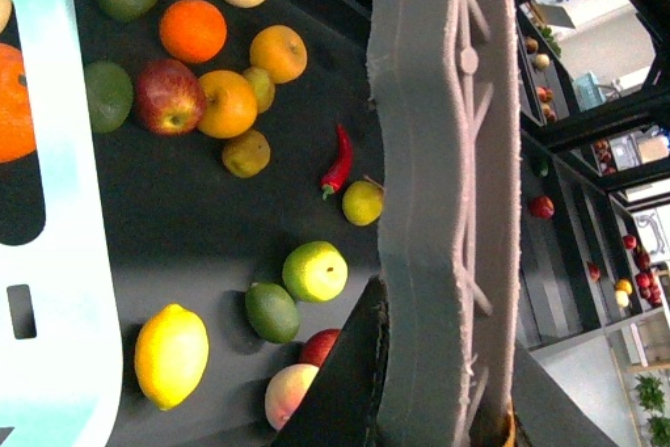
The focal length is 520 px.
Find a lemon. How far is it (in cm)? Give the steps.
Location: (173, 342)
Edges: (171, 304), (171, 408)
Size in pixels = 408 − 304 = 104 px
True size ≈ 9.2 cm
Depth = focal length × true size ÷ size in pixels = 520 × 9.2 ÷ 104 = 46.0 cm
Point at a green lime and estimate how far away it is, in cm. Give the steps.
Location: (109, 85)
Edges: (106, 61), (114, 129)
Size in pixels = √((114 − 106)² + (129 − 61)²) = 68 px
True size ≈ 6.8 cm
Depth = focal length × true size ÷ size in pixels = 520 × 6.8 ÷ 68 = 52.0 cm
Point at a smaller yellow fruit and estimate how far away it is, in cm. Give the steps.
Location: (245, 155)
Edges: (224, 166), (268, 144)
Size in pixels = √((268 − 224)² + (166 − 144)²) = 49 px
True size ≈ 6.0 cm
Depth = focal length × true size ÷ size in pixels = 520 × 6.0 ÷ 49 = 63.7 cm
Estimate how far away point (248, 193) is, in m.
0.675
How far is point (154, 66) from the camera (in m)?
0.557
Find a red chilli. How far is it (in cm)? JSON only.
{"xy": [336, 177], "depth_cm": 80.7}
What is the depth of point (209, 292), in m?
0.580
